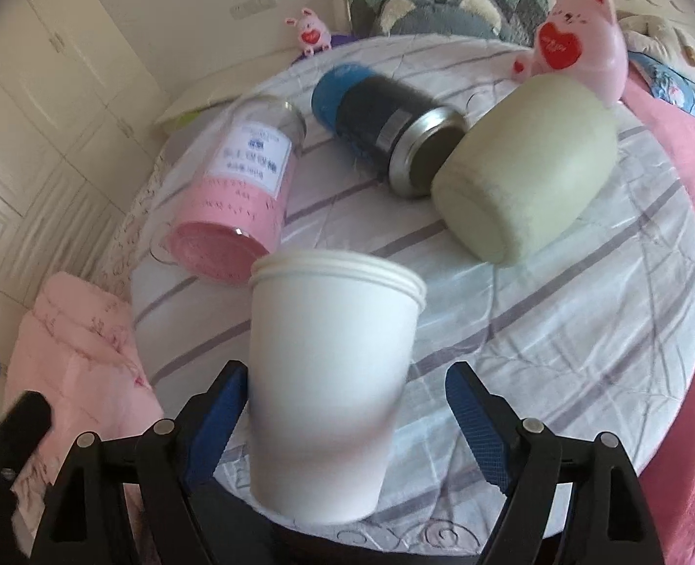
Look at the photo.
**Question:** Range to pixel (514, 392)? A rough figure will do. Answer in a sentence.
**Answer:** It's 11 cm away.

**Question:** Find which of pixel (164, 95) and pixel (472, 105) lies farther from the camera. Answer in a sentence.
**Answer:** The farther one is pixel (164, 95).

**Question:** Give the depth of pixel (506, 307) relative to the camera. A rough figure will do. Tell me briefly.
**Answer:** 13 cm from the camera.

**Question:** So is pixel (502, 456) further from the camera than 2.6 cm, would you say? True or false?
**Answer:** true

